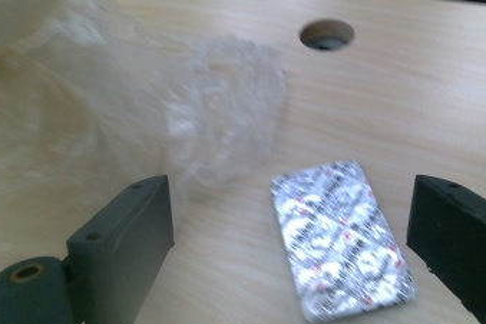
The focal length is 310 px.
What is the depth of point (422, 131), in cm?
21.3
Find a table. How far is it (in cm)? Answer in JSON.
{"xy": [462, 113], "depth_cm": 21.8}
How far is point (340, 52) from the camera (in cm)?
26.9
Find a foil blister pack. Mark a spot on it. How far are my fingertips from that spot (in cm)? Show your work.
Where the fingertips would meet: pixel (287, 195), depth ≈ 11.2 cm
Foil blister pack: pixel (339, 241), depth ≈ 16.8 cm
Ahead = object depth - fingertip depth = 16.8 - 11.2 = 5.6 cm
Right of the fingertips ≈ 3.2 cm
Down from the fingertips ≈ 2.9 cm
Distance = √(ahead² + right² + down²) = √(5.6² + 3.2² + 2.9²) = 7.1 cm
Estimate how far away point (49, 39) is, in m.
0.11
